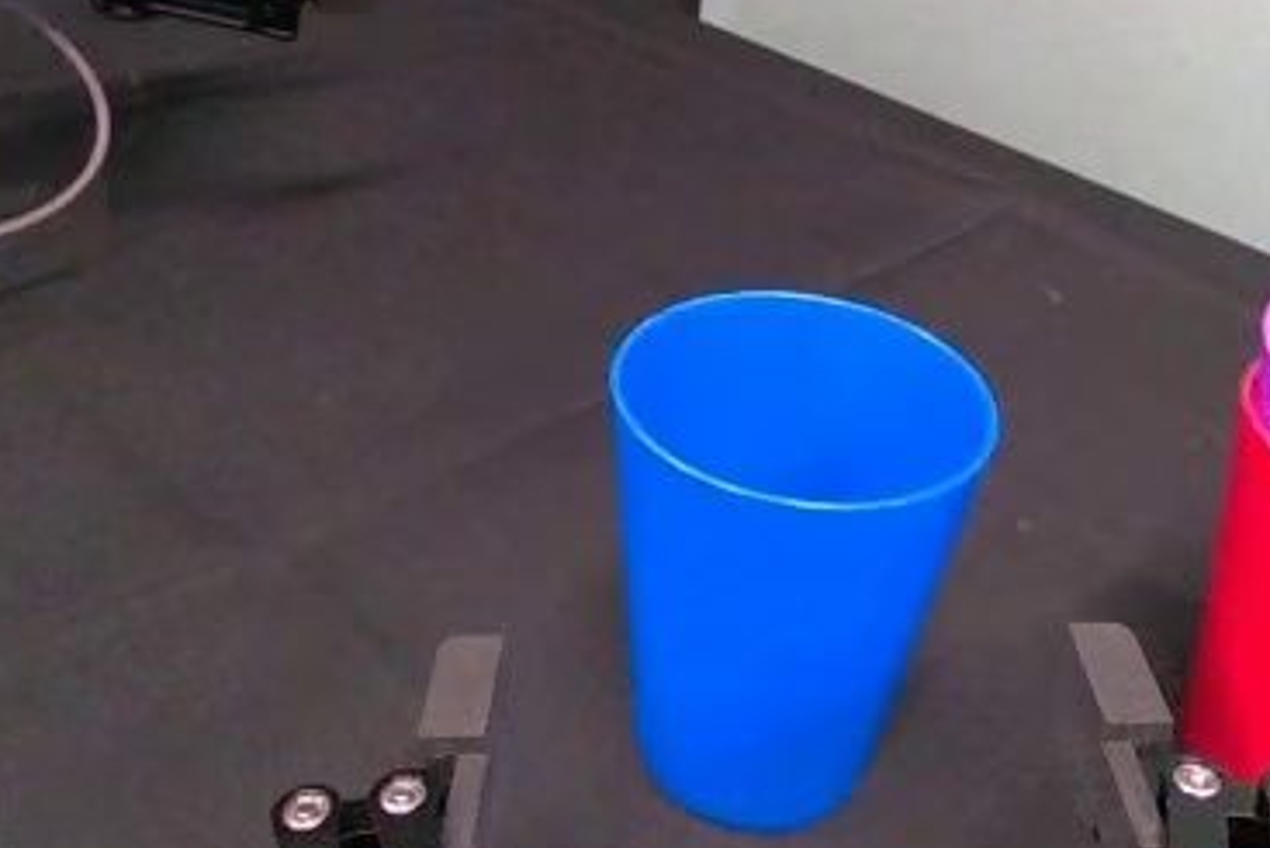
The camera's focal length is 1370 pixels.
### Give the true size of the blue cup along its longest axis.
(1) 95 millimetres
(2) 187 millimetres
(1) 95 millimetres

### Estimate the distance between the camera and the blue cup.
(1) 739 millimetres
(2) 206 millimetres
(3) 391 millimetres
(2) 206 millimetres

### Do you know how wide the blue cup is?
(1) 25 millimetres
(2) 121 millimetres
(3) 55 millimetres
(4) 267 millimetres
(3) 55 millimetres

